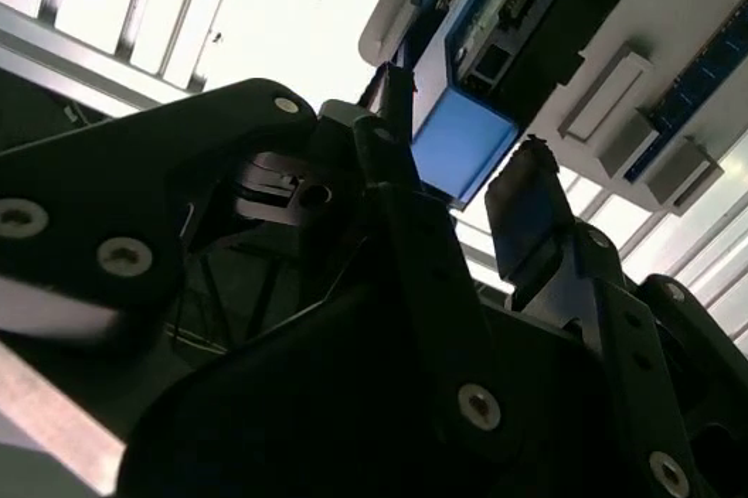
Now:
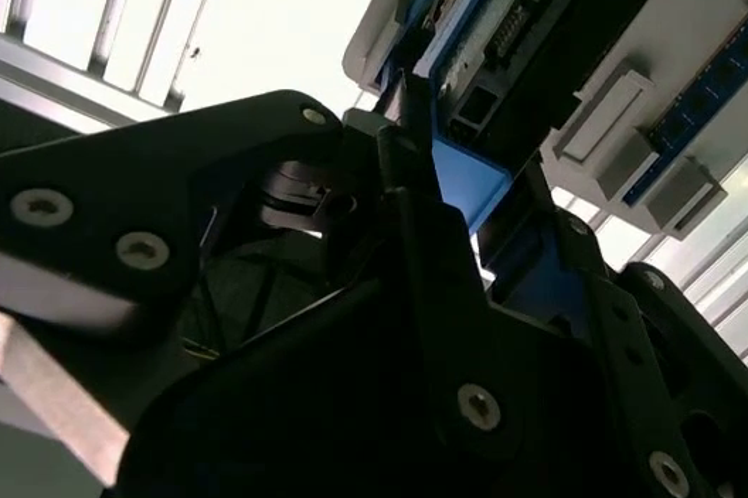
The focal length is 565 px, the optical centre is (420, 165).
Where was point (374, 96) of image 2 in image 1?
hidden
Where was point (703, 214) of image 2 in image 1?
[701, 191]
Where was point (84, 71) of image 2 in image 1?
[112, 55]
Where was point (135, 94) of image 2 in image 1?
[160, 76]
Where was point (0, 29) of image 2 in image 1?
[33, 14]
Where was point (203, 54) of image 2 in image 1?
[224, 39]
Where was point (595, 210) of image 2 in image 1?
[598, 189]
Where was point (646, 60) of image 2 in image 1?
[647, 43]
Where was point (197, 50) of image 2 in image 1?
[219, 35]
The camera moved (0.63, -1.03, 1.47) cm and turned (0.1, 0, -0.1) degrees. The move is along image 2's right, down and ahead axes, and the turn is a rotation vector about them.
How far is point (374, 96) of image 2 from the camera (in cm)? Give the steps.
In image 1: hidden, so can't triangulate
Depth by eye ≈ 29.2 cm
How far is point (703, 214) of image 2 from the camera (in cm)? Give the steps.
In image 1: (701, 191)
Lens distortion: small
Corrected for the turn = (701, 191) rotated by (-0.1, 0, 0.1) degrees = (701, 192)
Shift in y = 192 - 214 = -22 px
Pixels from centre = 192 - 165 = 27 px
Depth = (focal length · move down - pixels from centre · move ahead) / shift = (565 · (-1.03) - 27 · 1.47) / (-22) = (-581.95 - 39.69) / (-22) = -621.64 / (-22) = 28.3 cm
